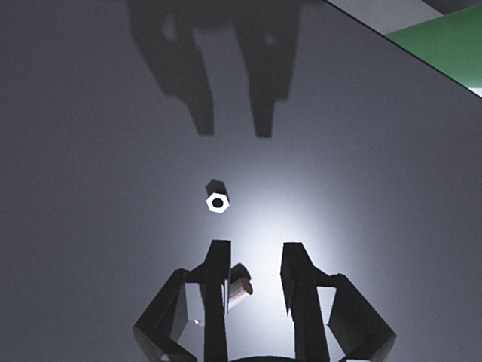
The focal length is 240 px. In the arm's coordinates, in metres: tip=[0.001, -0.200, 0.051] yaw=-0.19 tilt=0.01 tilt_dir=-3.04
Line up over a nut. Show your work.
Nut: pixel (215, 205)
Spot straight below the gripper: (253, 203)
Error right in the picture ≈ -0.031 m
Error up in the picture ≈ -0.001 m
Picture right, in the arm's axes = (cos(yaw), sin(yaw)) = (cos(-0.19), sin(-0.19)) = (0.982, -0.189)
Picture up, in the arm's axes = (-sin(yaw), cos(yaw)) = (0.189, 0.982)
Move = error right × picture right + error up × picture up = -0.031 × (0.982, -0.189) + (-0.001) × (0.189, 0.982) = (-0.031, 0.005) m
New position = tip + move = (0.001, -0.200) + (-0.031, 0.005) = (-0.030, -0.195) m
Length of the move = √((-0.031)² + 0.005²) = 0.031 m
Lined up before moving (within 0.02 m)? 0.031 ≥ 0.02, so no
